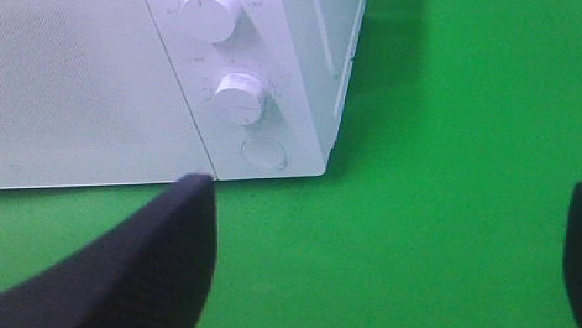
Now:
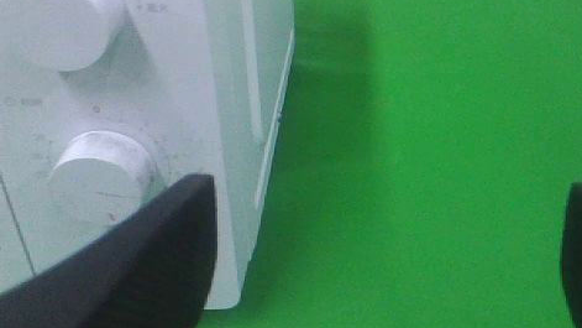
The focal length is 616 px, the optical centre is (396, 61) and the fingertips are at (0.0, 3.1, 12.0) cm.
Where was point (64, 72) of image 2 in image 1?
[214, 43]
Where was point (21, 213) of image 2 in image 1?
[200, 120]
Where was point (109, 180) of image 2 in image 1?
[243, 100]
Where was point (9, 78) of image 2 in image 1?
[187, 48]
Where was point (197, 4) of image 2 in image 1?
[277, 2]
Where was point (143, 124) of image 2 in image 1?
[258, 68]
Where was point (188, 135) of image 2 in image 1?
[283, 73]
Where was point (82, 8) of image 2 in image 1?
[220, 9]
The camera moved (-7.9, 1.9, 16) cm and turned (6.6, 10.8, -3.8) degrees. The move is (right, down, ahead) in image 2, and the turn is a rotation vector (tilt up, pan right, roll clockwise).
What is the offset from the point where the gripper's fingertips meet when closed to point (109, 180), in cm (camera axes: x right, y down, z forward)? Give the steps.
In image 1: (243, 100)
Lens distortion: small
With the camera's turn undone = (243, 100) rotated by (-6.6, -10.8, 3.8) degrees = (104, 162)
Shift in y = 162 - 180 = -18 px
Pixels from centre = 162 - 61 = 101 px
Depth = (focal length × move down - pixels from centre × move ahead) / shift = (616 × 1.9 - 101 × 16) / (-18) = (1170.4 - 1616) / (-18) = -445.6 / (-18) = 24.8 cm
Right of the camera = (x - centre x) × depth / focal length = (109 - 396) × 24.8 / 616 = -11.6 cm
Down from the camera = (y - centre y) × depth / focal length = (180 - 61) × 24.8 / 616 = 4.8 cm
From the fingertips = (right, down, depth) - fingertips = (-11.6, 4.8, 24.8) - (0.0, 3.1, 12.0) = (-11.6, 1.7, 12.8) cm
Between the fingers? no
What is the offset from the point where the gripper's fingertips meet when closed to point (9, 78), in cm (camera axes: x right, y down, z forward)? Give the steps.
In image 1: (187, 48)
Lens distortion: small, but there's too little parallax to triangulate reliably
Estimated depth ≈ 24.0 cm
Right of the camera ≈ -14.9 cm
Down from the camera ≈ 0.7 cm
From the fingertips = (right, down, depth) - fingertips = (-14.9, 0.7, 24.0) - (0.0, 3.1, 12.0) = (-14.9, -2.4, 12.0) cm
Between the fingers? no
